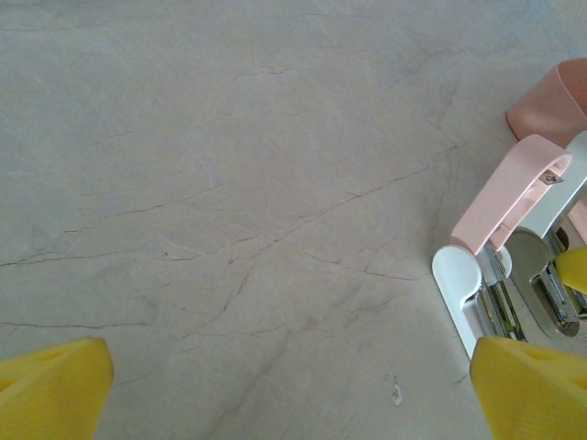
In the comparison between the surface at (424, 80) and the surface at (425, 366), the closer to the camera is the surface at (425, 366).
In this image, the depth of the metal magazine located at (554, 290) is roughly 195 mm.
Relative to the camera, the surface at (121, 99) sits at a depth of 152 mm.
